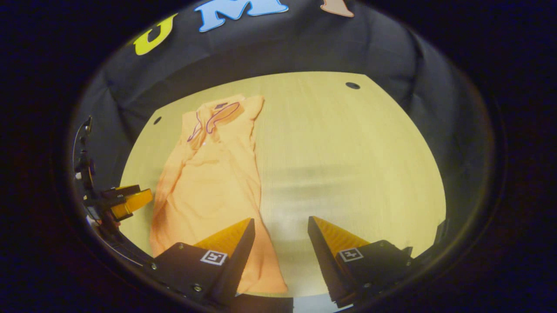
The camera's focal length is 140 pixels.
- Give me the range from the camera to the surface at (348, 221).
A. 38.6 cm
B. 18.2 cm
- B
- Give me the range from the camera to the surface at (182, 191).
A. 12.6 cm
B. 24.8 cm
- B
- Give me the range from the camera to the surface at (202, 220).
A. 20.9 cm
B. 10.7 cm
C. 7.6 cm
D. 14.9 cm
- A
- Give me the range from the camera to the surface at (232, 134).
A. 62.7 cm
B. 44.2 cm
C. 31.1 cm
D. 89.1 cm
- C
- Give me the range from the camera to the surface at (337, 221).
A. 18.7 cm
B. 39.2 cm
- A
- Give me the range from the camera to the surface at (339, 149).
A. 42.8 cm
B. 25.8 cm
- B
